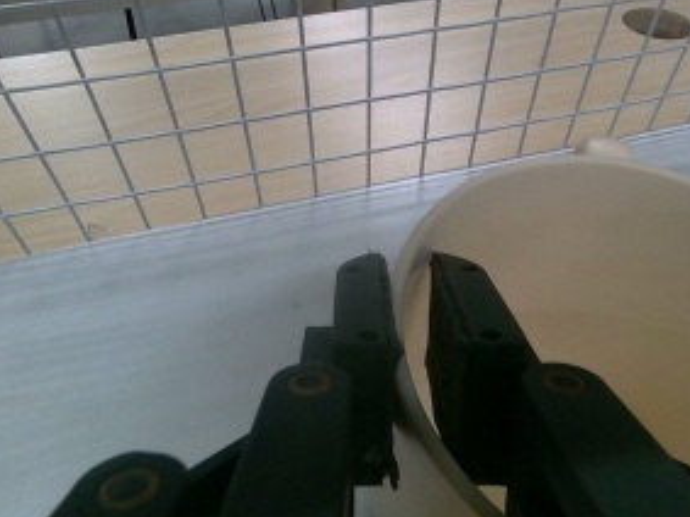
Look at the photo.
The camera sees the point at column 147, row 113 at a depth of 31.7 centimetres.
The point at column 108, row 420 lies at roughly 17.4 centimetres from the camera.
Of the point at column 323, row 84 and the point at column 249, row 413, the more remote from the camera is the point at column 323, row 84.
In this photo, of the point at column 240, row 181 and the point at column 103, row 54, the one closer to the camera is the point at column 240, row 181.
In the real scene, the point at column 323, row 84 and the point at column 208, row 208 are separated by 12.3 centimetres, point to point.
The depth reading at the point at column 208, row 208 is 25.7 centimetres.
